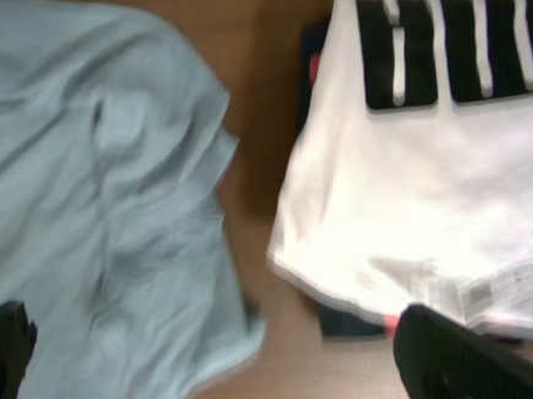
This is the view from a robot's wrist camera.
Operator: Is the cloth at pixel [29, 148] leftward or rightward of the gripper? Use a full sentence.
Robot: For alignment with the cloth at pixel [29, 148], the direction of travel is left.
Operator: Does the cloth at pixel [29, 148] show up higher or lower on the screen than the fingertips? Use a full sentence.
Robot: In the image, the cloth at pixel [29, 148] appears higher than the fingertips.
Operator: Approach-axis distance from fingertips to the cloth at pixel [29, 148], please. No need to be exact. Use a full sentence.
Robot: Looking down the gripper's axis, the fingertips are behind the cloth at pixel [29, 148] by 25 centimetres.
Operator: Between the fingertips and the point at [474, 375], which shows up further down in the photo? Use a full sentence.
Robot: The point at [474, 375] is further down in the photo.
